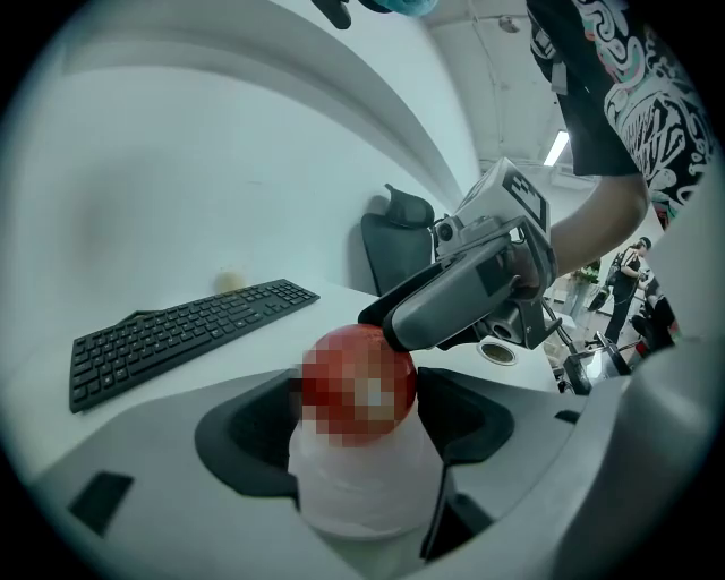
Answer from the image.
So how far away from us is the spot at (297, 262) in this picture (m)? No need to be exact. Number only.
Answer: 0.50
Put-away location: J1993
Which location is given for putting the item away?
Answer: J1993
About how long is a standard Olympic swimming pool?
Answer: 50 metres
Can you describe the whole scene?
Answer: A black keyboard lies on a white desk next to a pale wall, and a round red object sits on a whitish base between the dark jaws in front. A person in a black patterned top holds a grey gripper device that reaches toward the red object. Behind them are a dark office chair and another person further back in the bright room.
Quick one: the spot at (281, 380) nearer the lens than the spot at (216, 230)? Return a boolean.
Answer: True
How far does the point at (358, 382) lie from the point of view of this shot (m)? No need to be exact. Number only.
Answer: 0.07
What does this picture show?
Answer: A wide-angle view from a gripper shows a round red object, partly pixelated, on a whitish base between dark jaws, with another hand-held gripper touching it.
